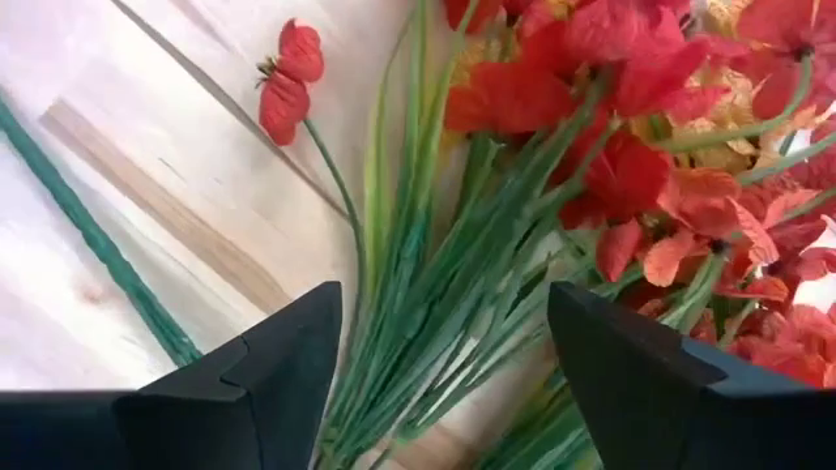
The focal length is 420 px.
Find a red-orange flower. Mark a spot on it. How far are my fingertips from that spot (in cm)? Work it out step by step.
Where the fingertips would meet: at (456, 302), depth ≈ 10.9 cm
Red-orange flower: at (515, 98), depth ≈ 12.1 cm
Forward = object depth − fingertip depth = 12.1 − 10.9 = 1.2 cm
Right of the fingertips ≈ 1.8 cm
Down from the fingertips ≈ -5.6 cm
Distance = √(forward² + right² + down²) = √(1.2² + 1.8² + (-5.6)²) = 6.0 cm
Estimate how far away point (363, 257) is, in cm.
14.6
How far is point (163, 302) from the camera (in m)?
0.14
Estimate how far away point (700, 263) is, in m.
0.12
